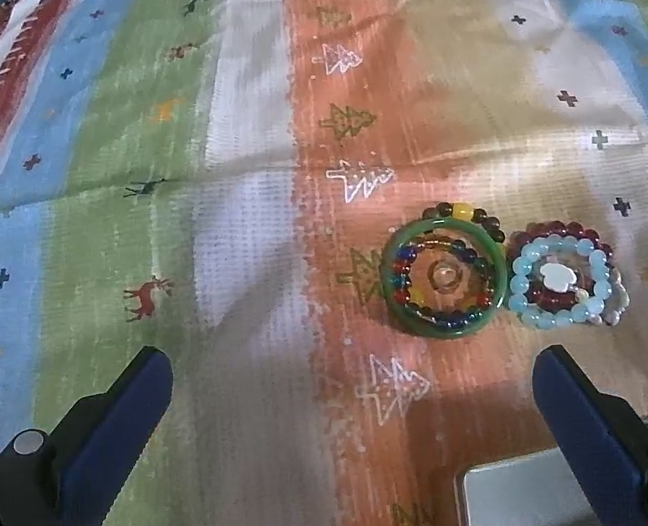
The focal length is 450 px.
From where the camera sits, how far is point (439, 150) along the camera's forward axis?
0.953 feet

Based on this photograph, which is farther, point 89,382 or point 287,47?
point 287,47

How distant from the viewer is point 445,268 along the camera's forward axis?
0.853ft

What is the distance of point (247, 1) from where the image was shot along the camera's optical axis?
0.39 metres

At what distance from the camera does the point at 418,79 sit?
0.33 m

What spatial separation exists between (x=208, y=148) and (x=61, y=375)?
18.6 centimetres

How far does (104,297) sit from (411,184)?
0.21 m

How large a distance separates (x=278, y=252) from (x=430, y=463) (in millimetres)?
149

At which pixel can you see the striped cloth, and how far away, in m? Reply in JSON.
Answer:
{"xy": [273, 113], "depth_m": 0.322}

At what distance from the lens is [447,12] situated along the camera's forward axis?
37.1 centimetres

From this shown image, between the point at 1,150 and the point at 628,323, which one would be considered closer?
the point at 628,323

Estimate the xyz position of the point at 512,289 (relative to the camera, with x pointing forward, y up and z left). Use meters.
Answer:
(0.247, -0.017, -0.112)

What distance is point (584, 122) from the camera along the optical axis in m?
0.30

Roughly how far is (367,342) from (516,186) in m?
0.15

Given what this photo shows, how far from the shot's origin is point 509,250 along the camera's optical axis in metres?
0.27

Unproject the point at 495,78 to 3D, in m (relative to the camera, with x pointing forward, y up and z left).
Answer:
(0.326, 0.153, -0.142)

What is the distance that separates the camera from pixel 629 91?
0.32m

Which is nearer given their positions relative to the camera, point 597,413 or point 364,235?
point 597,413
